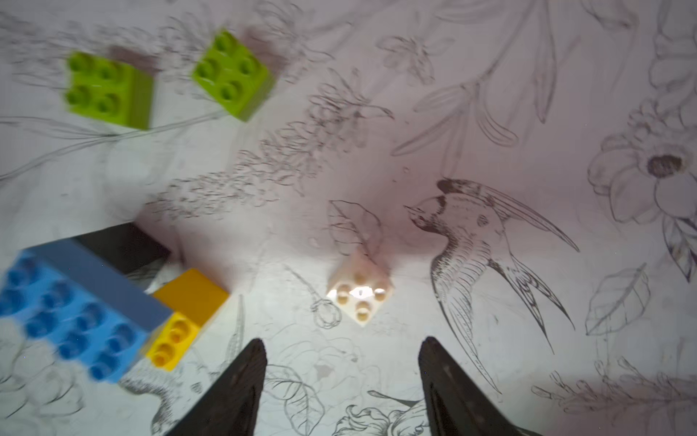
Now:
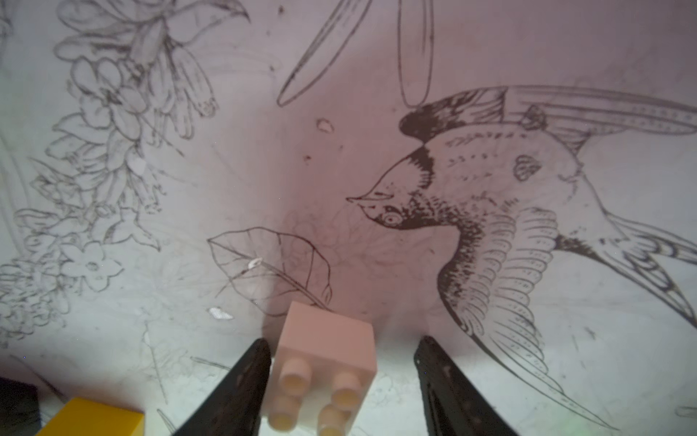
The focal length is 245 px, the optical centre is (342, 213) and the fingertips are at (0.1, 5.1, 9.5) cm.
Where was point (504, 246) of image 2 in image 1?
[466, 255]
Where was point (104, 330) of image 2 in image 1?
[242, 229]
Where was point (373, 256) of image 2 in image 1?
[405, 238]
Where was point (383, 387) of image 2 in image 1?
[383, 321]
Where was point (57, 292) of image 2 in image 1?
[231, 198]
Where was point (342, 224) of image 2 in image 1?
[397, 217]
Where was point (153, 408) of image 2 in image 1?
[237, 293]
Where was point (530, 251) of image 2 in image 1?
[476, 262]
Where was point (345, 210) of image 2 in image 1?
[401, 210]
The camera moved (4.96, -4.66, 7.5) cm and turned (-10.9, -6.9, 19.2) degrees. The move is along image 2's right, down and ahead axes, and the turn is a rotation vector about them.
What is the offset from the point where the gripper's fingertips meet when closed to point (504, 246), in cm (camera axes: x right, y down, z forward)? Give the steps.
Match in image 1: (466, 255)
Lens distortion: small
Corrected for the turn = (466, 255) rotated by (10.9, 6.9, -19.2) degrees = (505, 159)
Parallax in y = 159 - 246 = -87 px
Pixels from centre = 159 - 213 = -54 px
Depth = (focal length * move down - pixels from centre * move ahead) / parallax = (245 * (-4.66) - (-54) * 7.5) / (-87) = (-1141.7 - (-405)) / (-87) = -736.7 / (-87) = 8.5 cm
Right of the camera = (x - centre x) * depth / focal length = (504 - 342) * 8.5 / 245 = 5.6 cm
Down from the camera = (y - centre y) * depth / focal length = (246 - 213) * 8.5 / 245 = 1.1 cm
Offset = (right, down, depth) - fingertips = (5.6, 1.1, 8.5) - (0.1, 5.1, 9.5) = (5.5, -4.0, -1.0) cm
Between the fingers? no
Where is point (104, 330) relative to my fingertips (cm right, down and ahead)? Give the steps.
Match in image 1: (242, 229)
Lens distortion: small
Corrected for the turn = (242, 229) rotated by (10.9, 6.9, -19.2) degrees = (278, 209)
Parallax in x = 278 - 104 = 174 px
Pixels from centre = 278 - 342 = -64 px
Depth = (focal length * move right - pixels from centre * move ahead) / parallax = (245 * 4.96 - (-64) * 7.5) / 174 = (1215.2 - (-480)) / 174 = 1695.2 / 174 = 9.7 cm
Right of the camera: about -9.4 cm
Down from the camera: about 4.4 cm
Offset = (right, down, depth) - fingertips = (-9.4, 4.4, 9.7) - (0.1, 5.1, 9.5) = (-9.5, -0.7, 0.2) cm
Between the fingers? no
